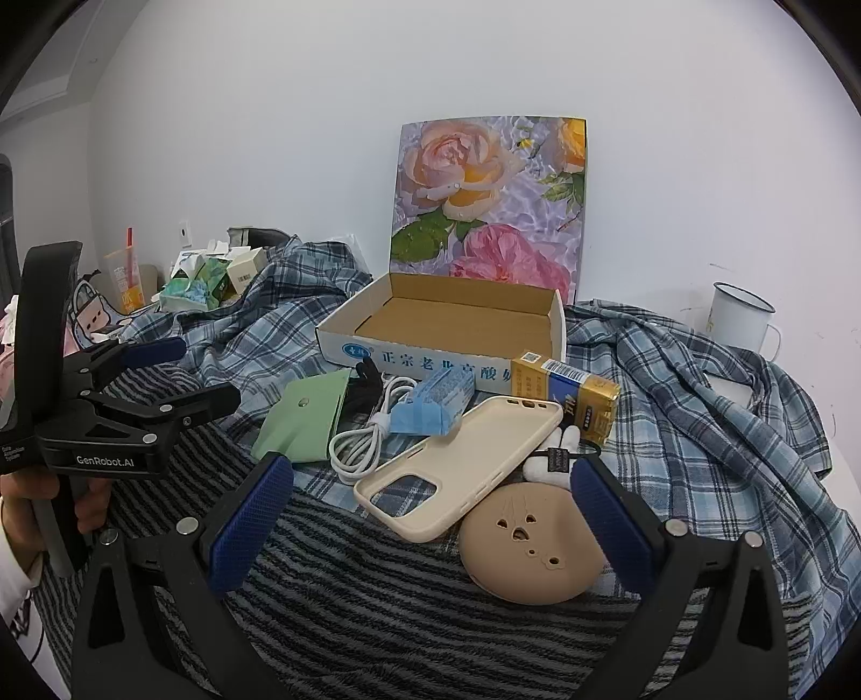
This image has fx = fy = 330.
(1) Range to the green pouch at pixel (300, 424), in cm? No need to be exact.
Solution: approx. 23 centimeters
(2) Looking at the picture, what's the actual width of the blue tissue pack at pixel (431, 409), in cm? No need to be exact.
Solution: approx. 4 centimeters
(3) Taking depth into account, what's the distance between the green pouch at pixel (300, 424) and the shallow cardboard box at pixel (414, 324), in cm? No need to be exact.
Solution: approx. 22 centimeters
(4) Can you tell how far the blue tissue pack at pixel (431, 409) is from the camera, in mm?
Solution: approx. 222 millimeters
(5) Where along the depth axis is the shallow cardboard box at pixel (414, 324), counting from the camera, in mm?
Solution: approx. 412 millimeters
